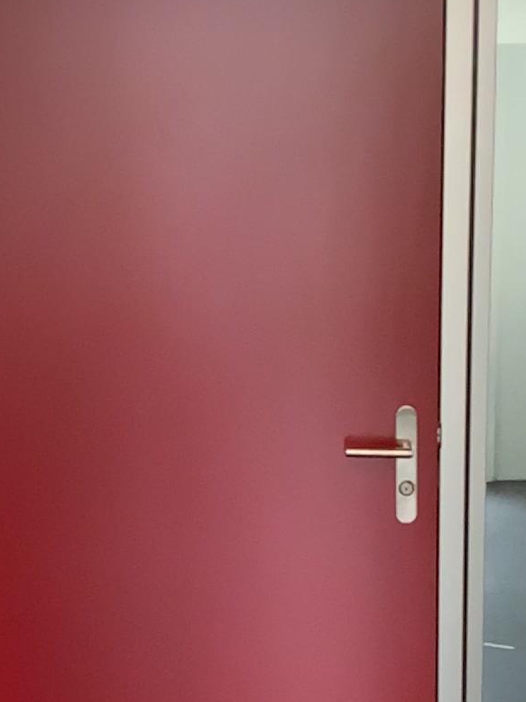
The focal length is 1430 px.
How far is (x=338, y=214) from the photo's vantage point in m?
2.73

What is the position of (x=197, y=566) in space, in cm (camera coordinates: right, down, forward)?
(-13, 42, 280)

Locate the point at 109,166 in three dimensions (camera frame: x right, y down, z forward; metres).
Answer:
(-0.29, -0.34, 2.72)

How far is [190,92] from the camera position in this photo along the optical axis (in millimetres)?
2708

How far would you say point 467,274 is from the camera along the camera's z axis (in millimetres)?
2684

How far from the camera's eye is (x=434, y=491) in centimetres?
275

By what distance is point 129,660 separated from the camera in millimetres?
2831

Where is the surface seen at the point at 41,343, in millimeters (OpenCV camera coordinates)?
(-425, -14, 2776)

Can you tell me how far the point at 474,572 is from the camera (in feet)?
9.08

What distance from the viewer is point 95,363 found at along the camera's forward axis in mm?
2773

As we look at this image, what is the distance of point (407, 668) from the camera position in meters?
2.82

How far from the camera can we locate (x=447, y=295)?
2.70 metres
